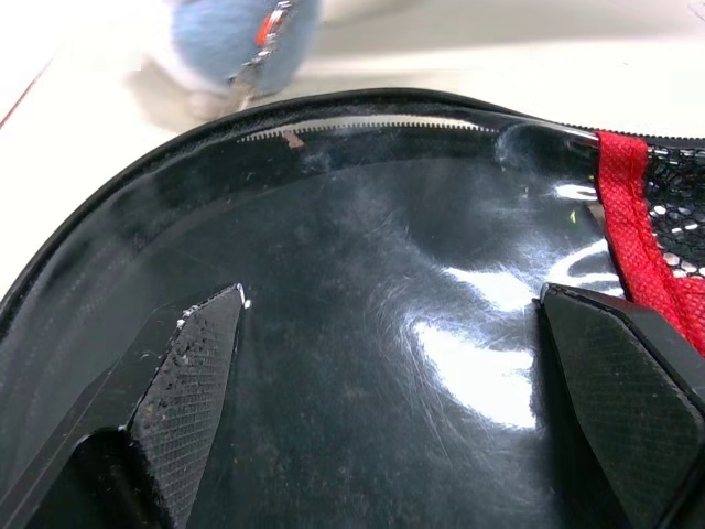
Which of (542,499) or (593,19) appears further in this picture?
(593,19)

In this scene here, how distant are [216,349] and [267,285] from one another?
26mm

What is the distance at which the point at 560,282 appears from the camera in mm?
107

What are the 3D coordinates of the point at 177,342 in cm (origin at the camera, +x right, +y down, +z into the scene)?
(-2.8, 1.2, 7.0)

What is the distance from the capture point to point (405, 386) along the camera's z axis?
3.79 inches

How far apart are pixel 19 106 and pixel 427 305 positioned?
18.9 centimetres

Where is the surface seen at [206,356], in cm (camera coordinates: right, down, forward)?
(-2.8, 1.7, 8.3)

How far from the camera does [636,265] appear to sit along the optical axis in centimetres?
10.9

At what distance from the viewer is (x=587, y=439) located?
0.262 feet

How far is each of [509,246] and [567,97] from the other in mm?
89

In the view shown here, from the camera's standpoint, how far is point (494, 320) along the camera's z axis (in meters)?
0.10

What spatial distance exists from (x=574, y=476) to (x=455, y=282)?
48mm

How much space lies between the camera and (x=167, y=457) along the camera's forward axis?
64 mm

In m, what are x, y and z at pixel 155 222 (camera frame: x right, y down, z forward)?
(-0.059, -0.014, 0.130)

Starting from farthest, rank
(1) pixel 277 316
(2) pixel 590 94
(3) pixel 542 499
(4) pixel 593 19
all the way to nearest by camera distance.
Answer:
(4) pixel 593 19
(2) pixel 590 94
(1) pixel 277 316
(3) pixel 542 499

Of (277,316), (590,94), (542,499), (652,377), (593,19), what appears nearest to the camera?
(652,377)

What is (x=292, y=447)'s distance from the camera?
9.2 centimetres

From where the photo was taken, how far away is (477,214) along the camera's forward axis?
115 mm

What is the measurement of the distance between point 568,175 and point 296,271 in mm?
81

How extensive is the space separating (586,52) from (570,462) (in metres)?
0.17

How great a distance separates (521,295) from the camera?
106mm

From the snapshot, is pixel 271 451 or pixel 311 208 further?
pixel 311 208
